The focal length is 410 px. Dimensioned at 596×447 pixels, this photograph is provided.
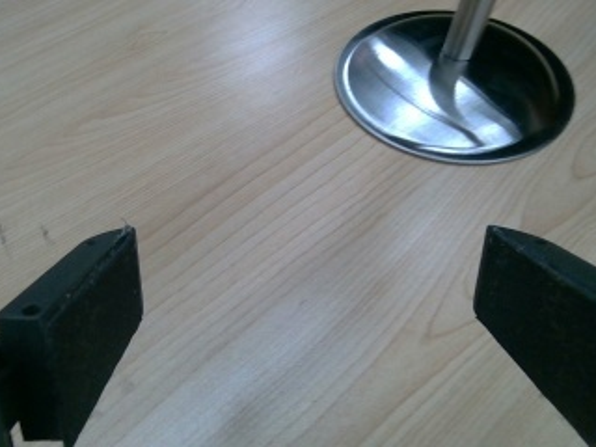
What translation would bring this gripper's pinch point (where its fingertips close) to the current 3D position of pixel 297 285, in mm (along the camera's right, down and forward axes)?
(-1, 23, 82)

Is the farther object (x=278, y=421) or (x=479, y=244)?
(x=479, y=244)

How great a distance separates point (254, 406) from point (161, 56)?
248 millimetres

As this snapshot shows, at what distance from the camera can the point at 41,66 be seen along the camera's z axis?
0.286m

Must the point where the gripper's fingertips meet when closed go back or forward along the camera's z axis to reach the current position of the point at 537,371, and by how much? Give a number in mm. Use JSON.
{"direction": "back", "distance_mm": 32}

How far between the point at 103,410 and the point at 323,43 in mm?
266

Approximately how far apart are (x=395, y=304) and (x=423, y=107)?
126mm

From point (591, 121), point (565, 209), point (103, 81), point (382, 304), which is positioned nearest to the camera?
point (382, 304)

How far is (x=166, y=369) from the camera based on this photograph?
0.574 ft

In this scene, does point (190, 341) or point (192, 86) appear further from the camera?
point (192, 86)

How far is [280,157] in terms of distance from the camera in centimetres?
23.8

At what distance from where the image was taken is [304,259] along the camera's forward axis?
203 mm

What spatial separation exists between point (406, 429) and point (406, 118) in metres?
0.167

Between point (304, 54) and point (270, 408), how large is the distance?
231 millimetres

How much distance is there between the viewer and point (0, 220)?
216mm

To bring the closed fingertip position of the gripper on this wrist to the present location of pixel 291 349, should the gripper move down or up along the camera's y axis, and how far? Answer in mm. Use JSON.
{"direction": "down", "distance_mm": 48}

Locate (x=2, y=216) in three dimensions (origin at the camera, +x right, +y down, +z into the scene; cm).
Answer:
(-16.9, -0.4, 21.7)

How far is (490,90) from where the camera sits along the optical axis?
0.256 meters

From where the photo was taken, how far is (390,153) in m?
0.238

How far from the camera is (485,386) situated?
17.2 centimetres

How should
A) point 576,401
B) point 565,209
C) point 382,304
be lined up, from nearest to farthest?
point 576,401
point 382,304
point 565,209

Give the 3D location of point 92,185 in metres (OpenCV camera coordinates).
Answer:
(-0.121, -0.022, 0.228)

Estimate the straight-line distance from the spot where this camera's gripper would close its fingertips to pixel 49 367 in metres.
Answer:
0.068

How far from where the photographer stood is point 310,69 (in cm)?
27.8

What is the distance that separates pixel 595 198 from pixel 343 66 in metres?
0.161

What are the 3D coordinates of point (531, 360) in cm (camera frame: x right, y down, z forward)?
(4.6, 2.7, 8.3)

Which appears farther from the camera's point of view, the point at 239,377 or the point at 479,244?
the point at 479,244
